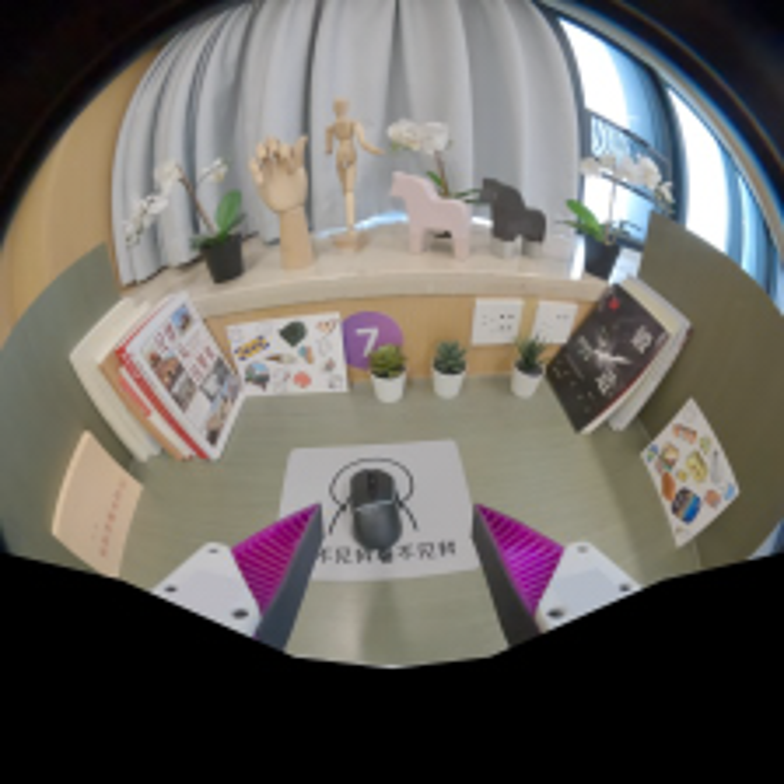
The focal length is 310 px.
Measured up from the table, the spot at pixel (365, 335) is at ten centimetres.
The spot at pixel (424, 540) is zero centimetres above the table.
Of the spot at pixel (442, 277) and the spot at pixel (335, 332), the spot at pixel (442, 277) is higher.
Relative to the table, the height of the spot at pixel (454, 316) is thirteen centimetres.
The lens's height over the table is thirty-seven centimetres.
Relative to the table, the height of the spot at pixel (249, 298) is nineteen centimetres.
